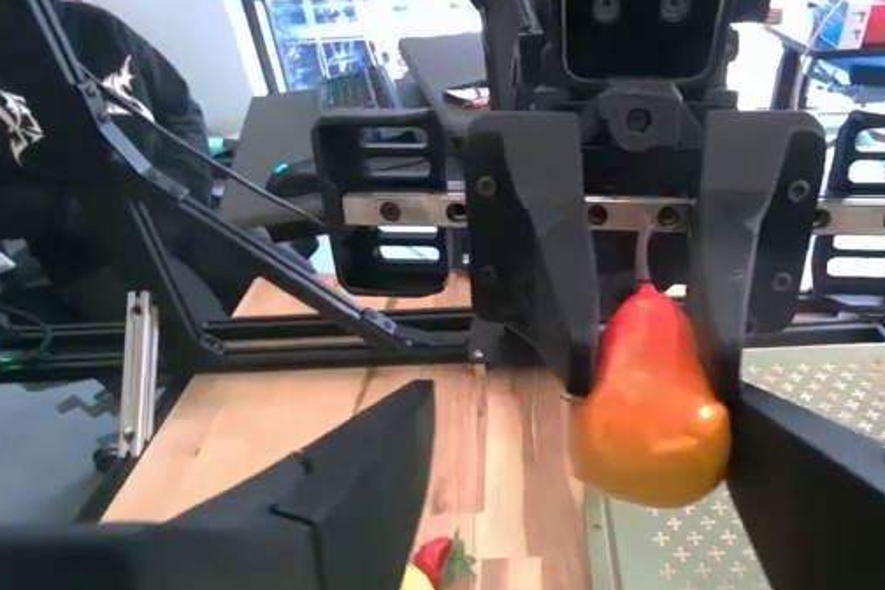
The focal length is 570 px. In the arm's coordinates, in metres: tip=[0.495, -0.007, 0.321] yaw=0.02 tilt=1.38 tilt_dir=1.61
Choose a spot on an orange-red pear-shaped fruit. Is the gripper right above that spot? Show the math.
Orange-red pear-shaped fruit: at (648, 406)
Spot straight below the gripper: (584, 395)
Gap right in the picture ≈ 0.010 m
Gap up in the picture ≈ -0.017 m
Picture right, in the arm's axes = (cos(yaw), sin(yaw)) = (cos(0.02), sin(0.02)) = (1.000, 0.020)
Picture up, in the arm's axes = (-sin(yaw), cos(yaw)) = (-0.020, 1.000)
Move = gap right * picture right + gap up * picture up = 0.010 * (1.000, 0.020) + (-0.017) * (-0.020, 1.000) = (0.010, -0.017) m
Target = tip + move = (0.495, -0.007) + (0.010, -0.017) = (0.505, -0.024) m
Length of the move = sqrt(0.010^2 + (-0.017)^2) = 0.01972 m
Lined up (within 0.02 m)? 0.01972 < 0.02, so yes
